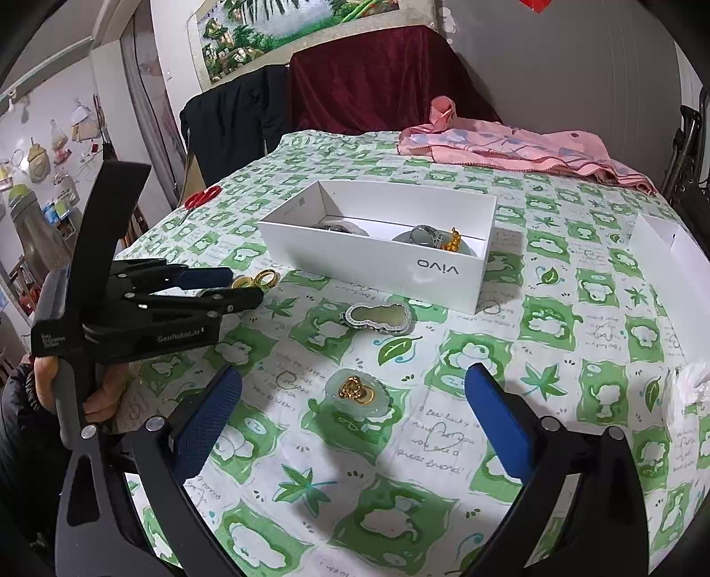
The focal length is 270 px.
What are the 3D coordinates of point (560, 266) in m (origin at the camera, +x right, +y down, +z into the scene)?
(0.176, -0.021, 0.180)

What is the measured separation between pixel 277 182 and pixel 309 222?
0.214m

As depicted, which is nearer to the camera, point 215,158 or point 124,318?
point 124,318

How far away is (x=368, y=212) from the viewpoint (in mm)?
272

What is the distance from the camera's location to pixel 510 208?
0.845 ft

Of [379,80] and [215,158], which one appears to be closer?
[379,80]

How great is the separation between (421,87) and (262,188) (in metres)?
0.415

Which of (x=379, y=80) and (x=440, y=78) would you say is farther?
(x=379, y=80)

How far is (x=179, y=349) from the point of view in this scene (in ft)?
0.412

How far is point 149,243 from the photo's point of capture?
1.209 ft

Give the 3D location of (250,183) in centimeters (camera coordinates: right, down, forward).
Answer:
(-19.9, -21.2, 47.7)

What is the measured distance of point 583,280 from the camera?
0.163 metres

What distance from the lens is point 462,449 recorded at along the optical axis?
0.108 metres

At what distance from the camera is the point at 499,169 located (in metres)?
0.340

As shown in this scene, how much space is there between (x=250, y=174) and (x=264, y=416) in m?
0.531

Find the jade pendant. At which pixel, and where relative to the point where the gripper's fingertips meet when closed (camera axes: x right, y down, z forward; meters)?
(376, 403), offset (0.011, 0.023, 0.006)

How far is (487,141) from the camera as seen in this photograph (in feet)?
1.323

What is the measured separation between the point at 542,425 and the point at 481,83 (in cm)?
83.4
